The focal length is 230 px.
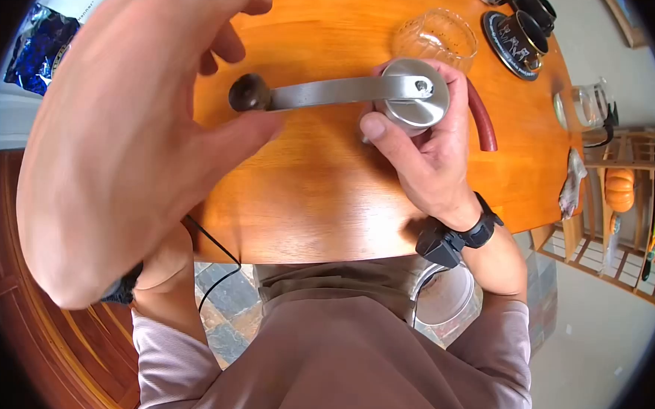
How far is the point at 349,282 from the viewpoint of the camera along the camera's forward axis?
1.465ft

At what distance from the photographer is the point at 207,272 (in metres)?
1.041

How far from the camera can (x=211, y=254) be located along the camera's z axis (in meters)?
0.271

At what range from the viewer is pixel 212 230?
25.7 centimetres

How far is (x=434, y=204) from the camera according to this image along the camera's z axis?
6.83 inches

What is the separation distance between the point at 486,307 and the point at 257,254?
1.096 ft

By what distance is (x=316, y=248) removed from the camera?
0.891 feet

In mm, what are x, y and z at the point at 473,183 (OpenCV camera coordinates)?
(200, -27, 268)

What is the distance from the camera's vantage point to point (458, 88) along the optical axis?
12.7cm

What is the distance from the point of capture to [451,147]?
0.468ft

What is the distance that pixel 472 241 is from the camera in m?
0.204

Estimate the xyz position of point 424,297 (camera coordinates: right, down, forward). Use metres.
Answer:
(0.455, 0.443, 0.951)

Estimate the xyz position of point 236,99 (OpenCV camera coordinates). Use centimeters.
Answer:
(-5.2, -5.9, 11.3)
